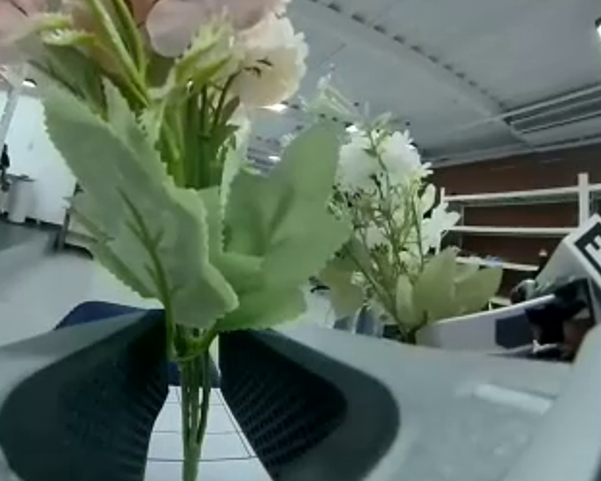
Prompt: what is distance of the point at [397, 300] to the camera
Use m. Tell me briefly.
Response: The camera is separated from the point at [397, 300] by 0.22 metres.

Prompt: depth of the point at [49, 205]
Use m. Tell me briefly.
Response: In camera coordinates, the point at [49, 205] has a depth of 3.29 metres.

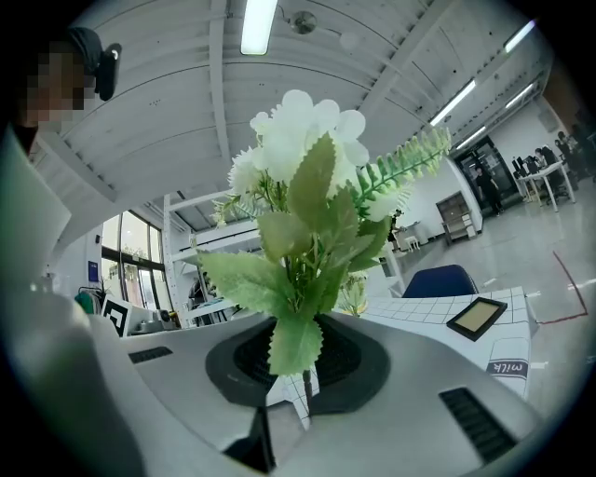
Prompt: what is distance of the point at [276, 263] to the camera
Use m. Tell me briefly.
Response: The camera is separated from the point at [276, 263] by 0.10 metres.

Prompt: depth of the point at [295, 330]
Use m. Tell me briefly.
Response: In camera coordinates, the point at [295, 330] has a depth of 0.09 metres.

